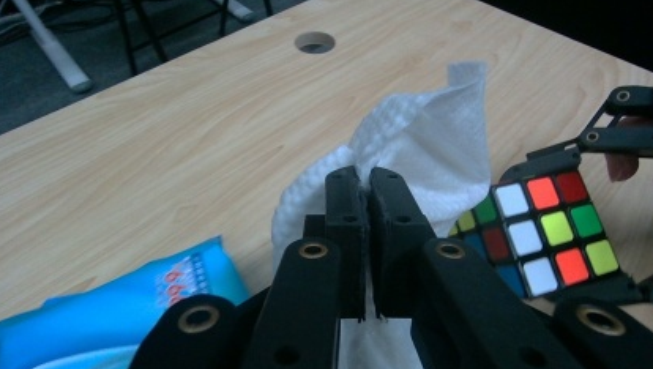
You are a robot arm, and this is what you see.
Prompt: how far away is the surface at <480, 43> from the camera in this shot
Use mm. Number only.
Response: 421

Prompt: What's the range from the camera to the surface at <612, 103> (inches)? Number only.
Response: 6.4

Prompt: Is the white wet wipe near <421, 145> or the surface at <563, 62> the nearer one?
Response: white wet wipe near <421, 145>

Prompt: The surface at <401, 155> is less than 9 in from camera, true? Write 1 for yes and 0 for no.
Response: 1

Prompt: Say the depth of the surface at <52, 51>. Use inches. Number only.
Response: 53.8

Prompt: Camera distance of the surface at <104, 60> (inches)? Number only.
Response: 54.5

